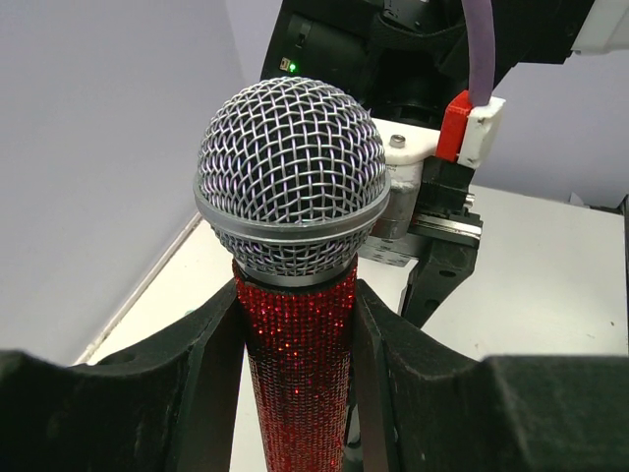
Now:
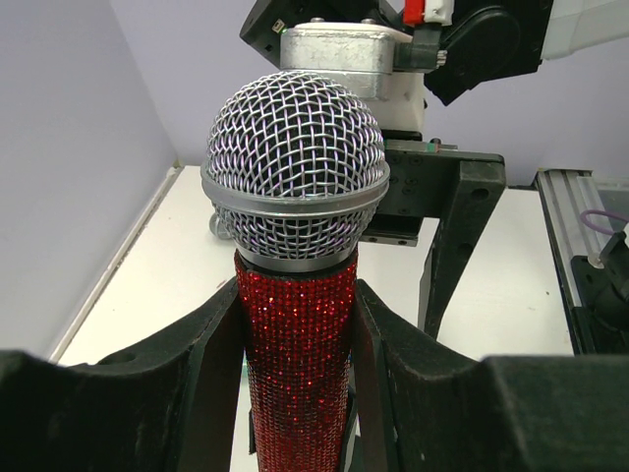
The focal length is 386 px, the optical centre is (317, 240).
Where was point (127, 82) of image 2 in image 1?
[225, 61]
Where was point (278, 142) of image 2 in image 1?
moved
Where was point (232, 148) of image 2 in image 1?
moved
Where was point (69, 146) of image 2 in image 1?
[168, 115]
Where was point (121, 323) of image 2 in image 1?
[190, 279]
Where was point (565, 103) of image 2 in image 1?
out of view
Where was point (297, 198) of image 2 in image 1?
moved
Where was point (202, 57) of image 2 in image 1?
hidden
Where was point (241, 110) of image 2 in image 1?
moved
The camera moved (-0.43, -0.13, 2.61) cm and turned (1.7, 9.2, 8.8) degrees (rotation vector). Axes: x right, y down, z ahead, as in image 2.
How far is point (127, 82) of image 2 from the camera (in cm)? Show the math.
In image 1: (225, 61)
Lens distortion: small
With the camera's turn undone = (225, 61) rotated by (-1.7, -9.2, -8.8) degrees = (131, 86)
Disparity in x = 131 − 127 = 4 px, too small to triangulate
Depth by eye ≈ 67.9 cm
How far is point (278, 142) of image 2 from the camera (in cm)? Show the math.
In image 1: it moved, so can't triangulate
Depth by eye ≈ 8.5 cm
